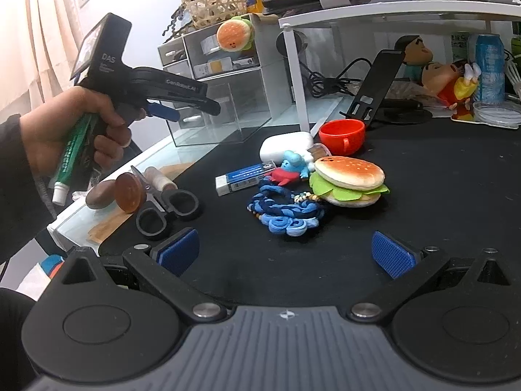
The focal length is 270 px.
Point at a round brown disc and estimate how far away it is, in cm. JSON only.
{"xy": [129, 192], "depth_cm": 26.0}
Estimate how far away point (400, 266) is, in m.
0.10
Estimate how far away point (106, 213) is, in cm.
27.2
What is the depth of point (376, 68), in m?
0.34
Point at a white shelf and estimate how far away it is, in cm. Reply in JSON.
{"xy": [400, 12], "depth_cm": 21.9}
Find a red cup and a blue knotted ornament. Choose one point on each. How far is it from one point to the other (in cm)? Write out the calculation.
Red cup: at (342, 135), depth ≈ 25.4 cm
Blue knotted ornament: at (287, 212), depth ≈ 17.9 cm
Gap across the image ≈ 7.9 cm
Depth gap = 25.4 - 17.9 = 7.5 cm
Distance = √(gap across the image² + depth gap²) = √(7.9² + 7.5²) = 10.9 cm
